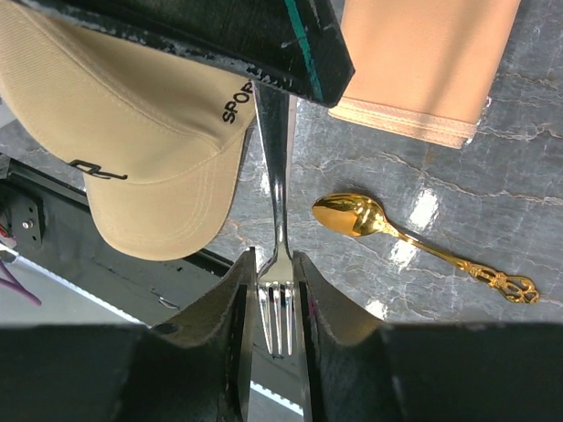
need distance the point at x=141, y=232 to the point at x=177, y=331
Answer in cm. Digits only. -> 26.6
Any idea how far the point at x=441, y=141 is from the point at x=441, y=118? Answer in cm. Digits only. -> 1.2
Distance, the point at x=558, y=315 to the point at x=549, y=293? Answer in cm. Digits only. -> 1.9
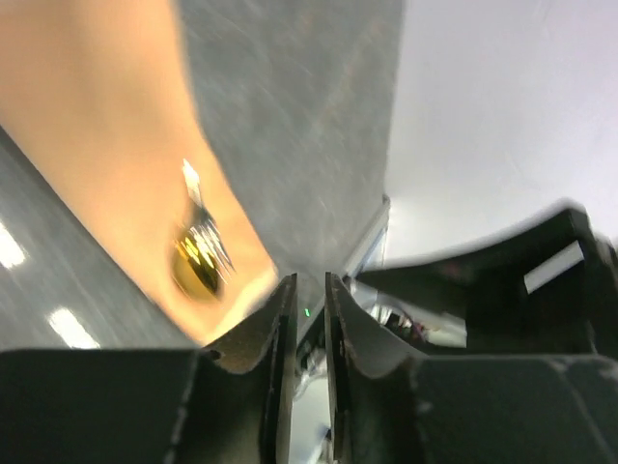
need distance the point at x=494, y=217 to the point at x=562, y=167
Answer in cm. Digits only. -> 14.0
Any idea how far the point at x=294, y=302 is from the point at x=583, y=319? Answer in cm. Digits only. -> 13.3
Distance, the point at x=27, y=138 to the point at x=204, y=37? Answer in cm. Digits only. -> 11.7
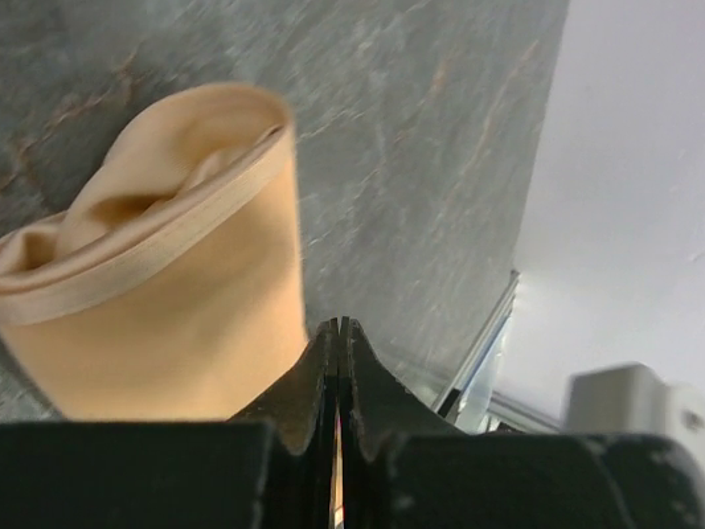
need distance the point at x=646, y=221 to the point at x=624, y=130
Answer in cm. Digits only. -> 11.4
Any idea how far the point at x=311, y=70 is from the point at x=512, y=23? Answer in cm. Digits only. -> 22.7
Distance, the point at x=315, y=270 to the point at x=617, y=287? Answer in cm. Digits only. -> 54.8
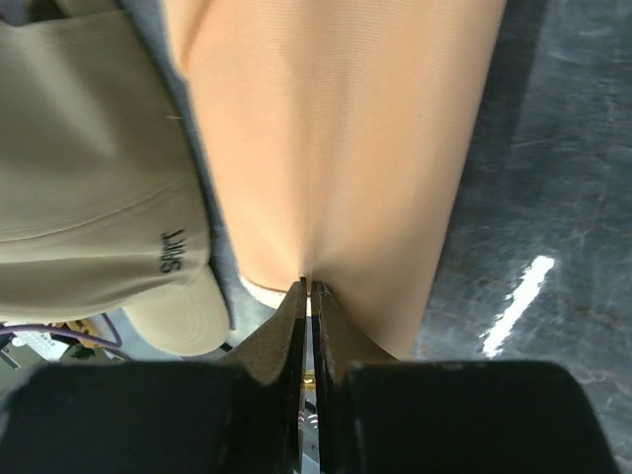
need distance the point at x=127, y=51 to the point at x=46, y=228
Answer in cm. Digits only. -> 7.4
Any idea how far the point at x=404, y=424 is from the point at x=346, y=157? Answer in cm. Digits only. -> 7.1
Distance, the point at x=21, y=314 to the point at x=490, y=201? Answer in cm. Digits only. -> 20.3
